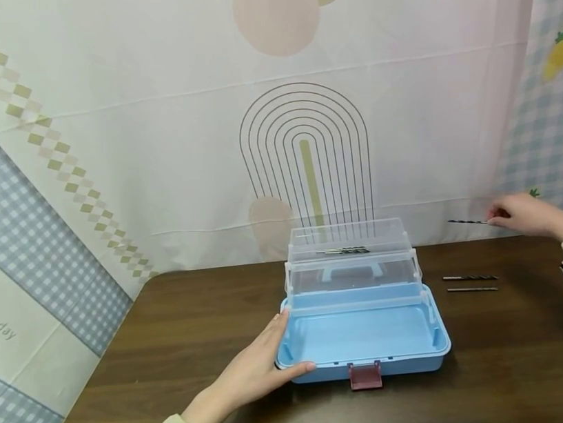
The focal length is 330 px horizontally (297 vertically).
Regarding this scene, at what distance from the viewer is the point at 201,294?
757 mm

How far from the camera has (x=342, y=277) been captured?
0.698 metres

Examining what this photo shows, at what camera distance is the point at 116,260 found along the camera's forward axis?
79.1cm

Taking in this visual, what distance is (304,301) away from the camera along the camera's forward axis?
60.9cm

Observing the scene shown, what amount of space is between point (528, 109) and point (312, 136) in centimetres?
39.7

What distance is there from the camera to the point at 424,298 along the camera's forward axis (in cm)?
52.2

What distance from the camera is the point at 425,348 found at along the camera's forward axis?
519mm

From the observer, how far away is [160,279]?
84.6 centimetres

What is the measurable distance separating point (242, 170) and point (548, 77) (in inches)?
22.66

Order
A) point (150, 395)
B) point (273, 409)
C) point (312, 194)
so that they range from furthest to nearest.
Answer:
point (312, 194), point (150, 395), point (273, 409)

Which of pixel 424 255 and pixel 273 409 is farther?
pixel 424 255

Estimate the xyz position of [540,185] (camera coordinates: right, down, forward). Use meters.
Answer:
(0.540, -0.063, 0.615)

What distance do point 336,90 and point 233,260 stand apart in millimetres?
479

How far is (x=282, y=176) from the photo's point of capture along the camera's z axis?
0.679 m

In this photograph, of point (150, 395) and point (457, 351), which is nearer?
point (457, 351)

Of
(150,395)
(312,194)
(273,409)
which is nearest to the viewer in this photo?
(273,409)

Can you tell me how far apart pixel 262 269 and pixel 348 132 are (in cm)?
40.0

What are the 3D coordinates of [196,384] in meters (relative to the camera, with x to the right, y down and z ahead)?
(-0.141, 0.324, 0.573)

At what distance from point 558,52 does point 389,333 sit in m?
0.597

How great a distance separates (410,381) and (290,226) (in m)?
0.410

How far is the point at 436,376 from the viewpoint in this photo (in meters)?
0.478

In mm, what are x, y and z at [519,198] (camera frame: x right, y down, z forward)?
(364, -23, 456)

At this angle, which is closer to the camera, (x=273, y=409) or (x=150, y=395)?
(x=273, y=409)
